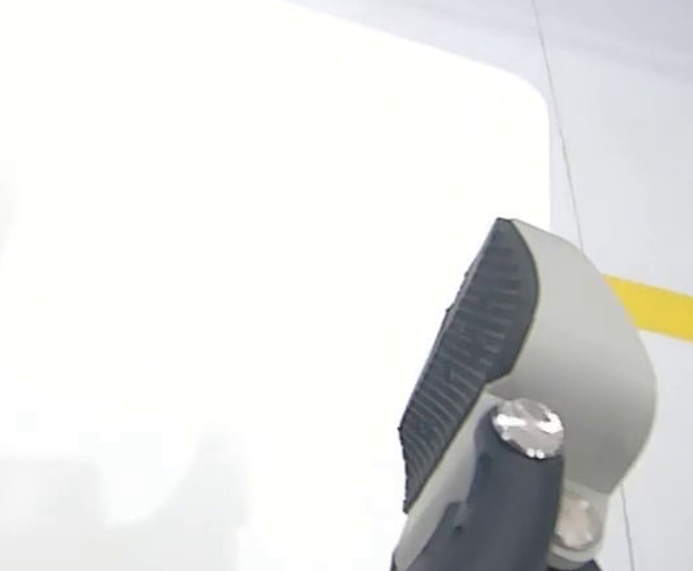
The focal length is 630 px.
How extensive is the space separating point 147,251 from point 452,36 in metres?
1.271

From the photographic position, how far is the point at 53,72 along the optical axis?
13.72 inches

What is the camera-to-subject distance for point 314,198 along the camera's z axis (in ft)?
1.191

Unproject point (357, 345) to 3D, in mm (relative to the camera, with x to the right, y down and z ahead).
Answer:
(3, 30, 330)

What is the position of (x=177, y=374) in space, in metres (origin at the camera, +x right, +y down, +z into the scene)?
(-0.078, 0.043, 0.293)

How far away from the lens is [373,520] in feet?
0.968

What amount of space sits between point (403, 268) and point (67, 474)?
0.197 metres

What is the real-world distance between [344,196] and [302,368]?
10.7cm

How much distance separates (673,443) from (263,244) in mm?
910

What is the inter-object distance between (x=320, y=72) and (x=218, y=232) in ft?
0.482

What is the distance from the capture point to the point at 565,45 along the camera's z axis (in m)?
1.506

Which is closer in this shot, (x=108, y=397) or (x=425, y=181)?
(x=108, y=397)

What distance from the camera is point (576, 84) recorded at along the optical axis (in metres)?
1.448

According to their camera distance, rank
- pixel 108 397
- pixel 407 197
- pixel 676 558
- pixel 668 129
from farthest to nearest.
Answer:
1. pixel 668 129
2. pixel 676 558
3. pixel 407 197
4. pixel 108 397

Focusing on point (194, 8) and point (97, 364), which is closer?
point (97, 364)

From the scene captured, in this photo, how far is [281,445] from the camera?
29.6 centimetres

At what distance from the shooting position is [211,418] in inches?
11.42

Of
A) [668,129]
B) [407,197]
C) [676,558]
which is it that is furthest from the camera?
[668,129]

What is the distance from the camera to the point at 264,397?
30.3 centimetres

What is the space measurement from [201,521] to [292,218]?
158 mm

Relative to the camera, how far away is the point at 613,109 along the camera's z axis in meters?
1.441

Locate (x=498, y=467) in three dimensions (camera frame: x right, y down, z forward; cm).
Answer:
(1.6, 2.0, 8.1)

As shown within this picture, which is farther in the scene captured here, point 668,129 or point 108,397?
point 668,129
